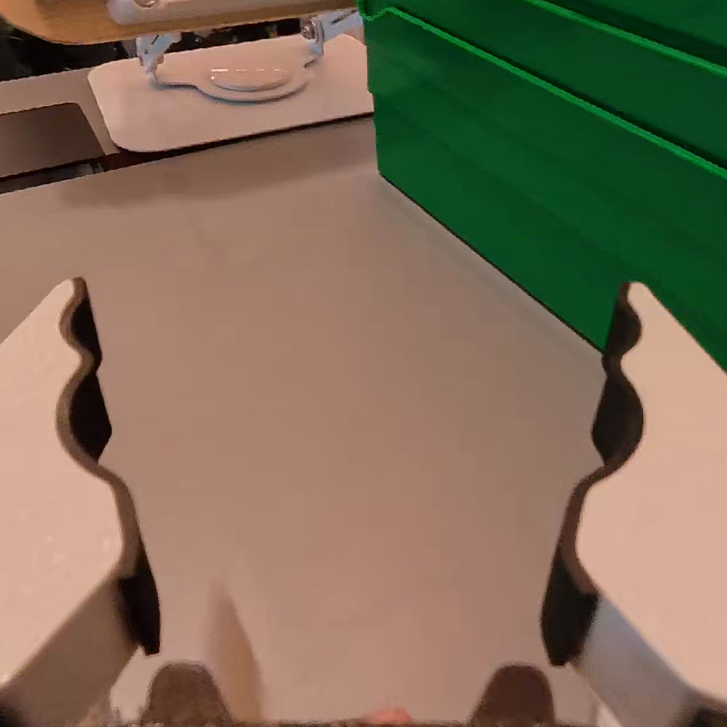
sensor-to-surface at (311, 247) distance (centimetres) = 34.0
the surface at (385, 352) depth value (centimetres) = 28.4
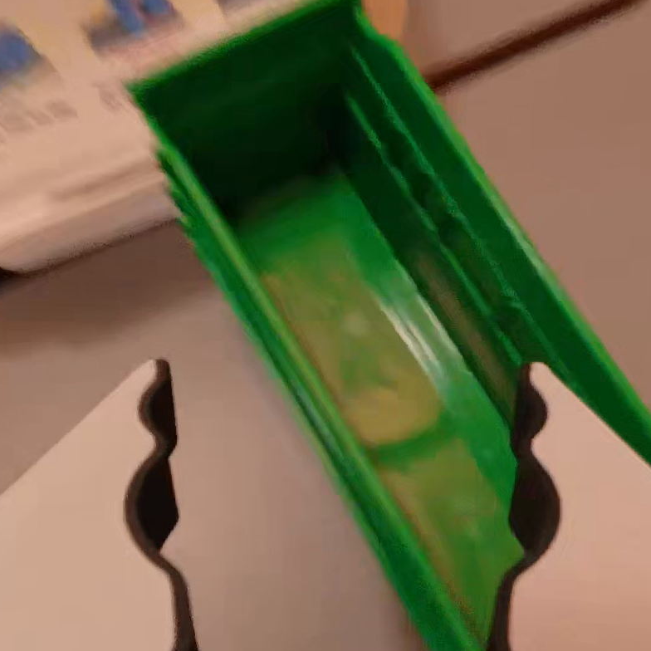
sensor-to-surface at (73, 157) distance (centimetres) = 36.2
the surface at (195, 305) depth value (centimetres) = 46.3
